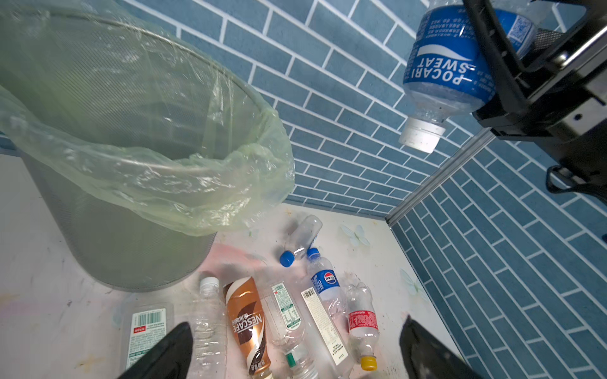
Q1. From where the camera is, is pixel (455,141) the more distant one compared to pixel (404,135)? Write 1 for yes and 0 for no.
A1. 1

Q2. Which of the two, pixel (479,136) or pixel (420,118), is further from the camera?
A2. pixel (479,136)

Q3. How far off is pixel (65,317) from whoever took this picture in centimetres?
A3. 29.5

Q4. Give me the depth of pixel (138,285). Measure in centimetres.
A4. 33.0

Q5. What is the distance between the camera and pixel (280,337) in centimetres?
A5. 36.0

